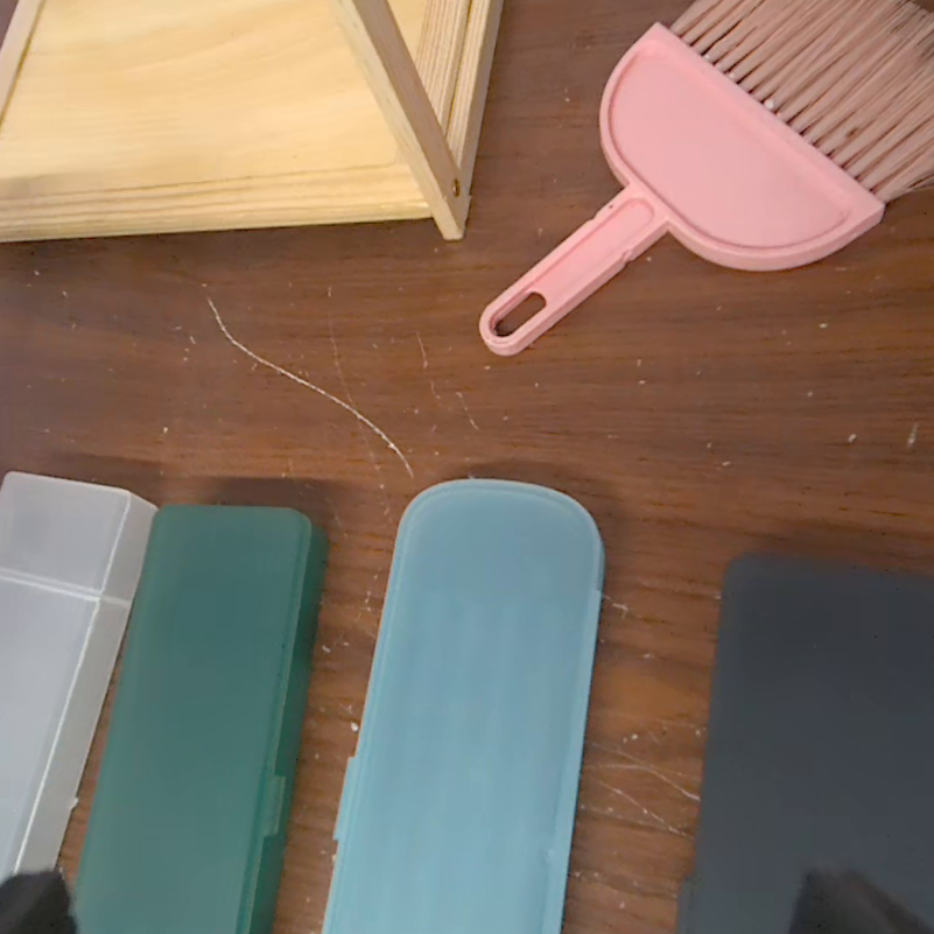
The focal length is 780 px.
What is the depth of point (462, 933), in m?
0.244
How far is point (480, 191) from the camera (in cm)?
35.0
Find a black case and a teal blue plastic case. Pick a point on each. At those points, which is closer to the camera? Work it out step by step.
Black case: pixel (843, 779), depth: about 21.7 cm
Teal blue plastic case: pixel (454, 828), depth: about 25.5 cm
Compare the depths: 21.7 < 25.5
Answer: black case
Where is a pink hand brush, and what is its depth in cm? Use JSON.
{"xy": [812, 95], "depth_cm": 30.2}
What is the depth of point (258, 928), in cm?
27.1
